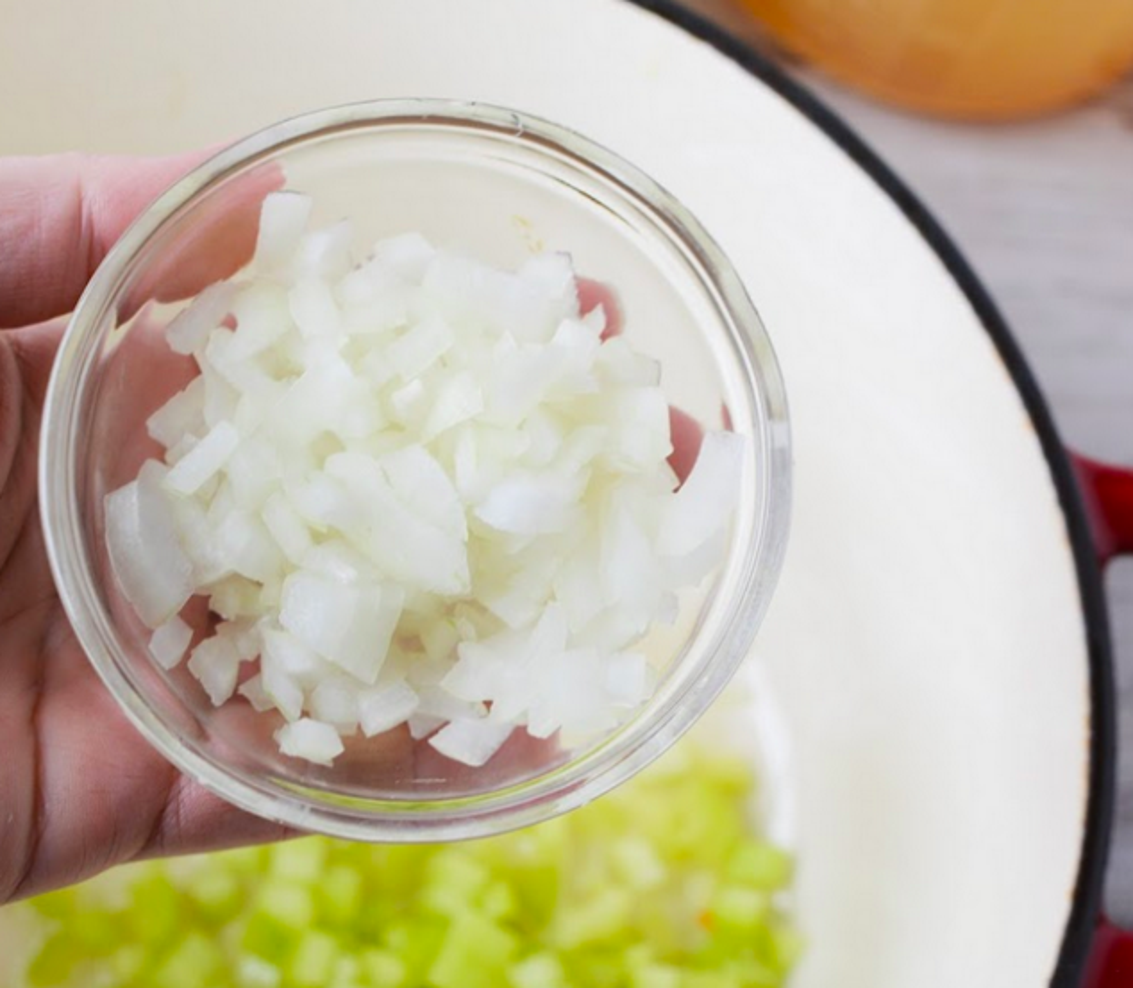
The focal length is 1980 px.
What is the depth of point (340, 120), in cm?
24.3
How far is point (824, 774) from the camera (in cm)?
30.6
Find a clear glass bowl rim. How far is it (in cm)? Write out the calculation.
Position in the image: (458, 808)
Opposite edges: (67, 336), (747, 647)
Apparent size = √((747 − 67)² + (647 − 336)²) = 748 px
Actual size ≈ 8.8 cm
Depth = focal length × actual size / apparent size = 1980 × 8.8 / 748 = 23.3 cm
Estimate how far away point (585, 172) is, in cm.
25.1
